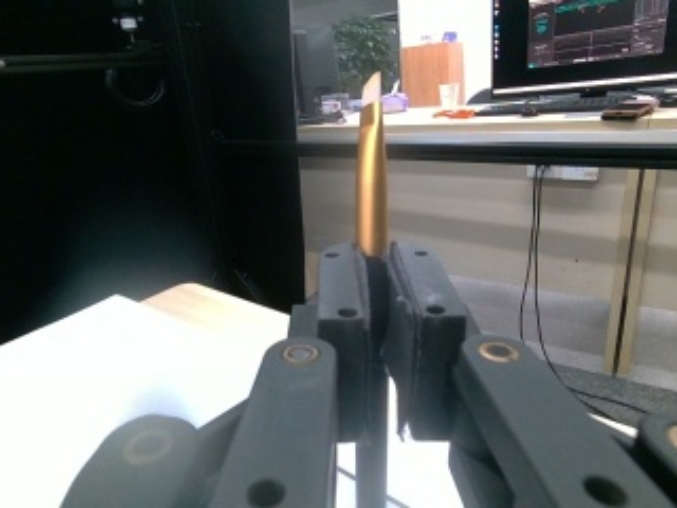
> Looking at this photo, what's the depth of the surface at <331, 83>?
Around 214.6 centimetres
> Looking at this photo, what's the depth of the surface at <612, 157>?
Around 82.7 centimetres
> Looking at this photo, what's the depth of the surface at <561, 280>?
Around 132.8 centimetres
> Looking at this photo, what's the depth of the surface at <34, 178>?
Around 121.7 centimetres
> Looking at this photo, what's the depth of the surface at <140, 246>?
Around 147.2 centimetres
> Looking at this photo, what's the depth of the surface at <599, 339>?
Around 137.2 centimetres
